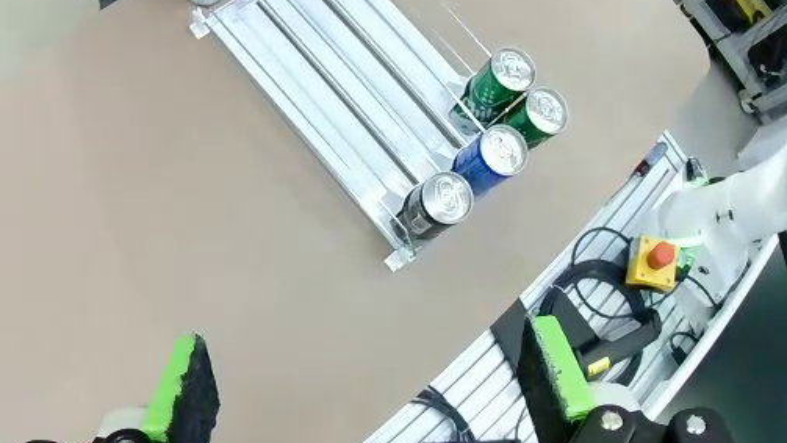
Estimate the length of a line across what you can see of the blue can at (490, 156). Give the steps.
Physical span: about 4.7 cm
Edge pixels: (477, 139), (507, 178)
Span in the image = sqrt((507 - 477)^2 + (178 - 139)^2) = 49 px
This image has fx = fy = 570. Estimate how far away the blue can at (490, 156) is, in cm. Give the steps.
Distance from the camera = focal length * physical span / span in the image = 570 * 4.7 / 49 = 54.7 cm
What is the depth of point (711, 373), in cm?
74.9
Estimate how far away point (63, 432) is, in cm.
53.0
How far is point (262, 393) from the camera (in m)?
0.577
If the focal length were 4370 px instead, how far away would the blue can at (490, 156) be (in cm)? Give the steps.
Distance from the camera = focal length * physical span / span in the image = 4370 * 4.7 / 49 = 419.2 cm
